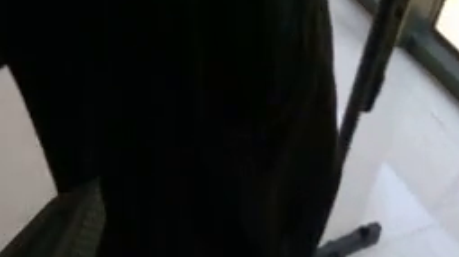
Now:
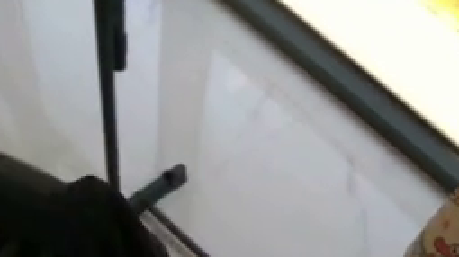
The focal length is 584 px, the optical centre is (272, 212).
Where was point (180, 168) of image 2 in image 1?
[376, 226]
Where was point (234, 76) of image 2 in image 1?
[434, 144]
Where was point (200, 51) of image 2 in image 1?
[401, 114]
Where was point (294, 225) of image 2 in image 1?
out of view
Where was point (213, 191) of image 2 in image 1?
[404, 256]
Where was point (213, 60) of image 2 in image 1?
[413, 125]
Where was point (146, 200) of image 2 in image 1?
[337, 252]
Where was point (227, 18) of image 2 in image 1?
[430, 88]
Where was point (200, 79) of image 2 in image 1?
[398, 142]
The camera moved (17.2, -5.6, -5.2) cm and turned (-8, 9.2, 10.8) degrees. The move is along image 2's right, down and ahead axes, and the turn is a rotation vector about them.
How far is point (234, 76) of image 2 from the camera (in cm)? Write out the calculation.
Match in image 1: (434, 144)
Lens distortion: small
Corrected for the turn = (434, 144) rotated by (8, -9.2, -10.8) degrees = (317, 42)
Shift in x = 317 - 234 = 83 px
Pixels from centre = 317 - 272 = 45 px
Depth = (focal length * move right - pixels from centre * move ahead) / shift = (584 * 17.2 - 45 * (-5.2)) / 83 = (10044.8 - (-234)) / 83 = 10278.8 / 83 = 123.8 cm
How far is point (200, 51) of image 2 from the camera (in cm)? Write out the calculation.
Match in image 1: (401, 114)
Lens distortion: small
Corrected for the turn = (401, 114) rotated by (8, -9.2, -10.8) degrees = (280, 16)
Shift in x = 280 - 200 = 80 px
Pixels from centre = 280 - 272 = 8 px
Depth = (focal length * move right - pixels from centre * move ahead) / shift = (584 * 17.2 - 8 * (-5.2)) / 80 = (10044.8 - (-41.6)) / 80 = 10086.4 / 80 = 126.1 cm
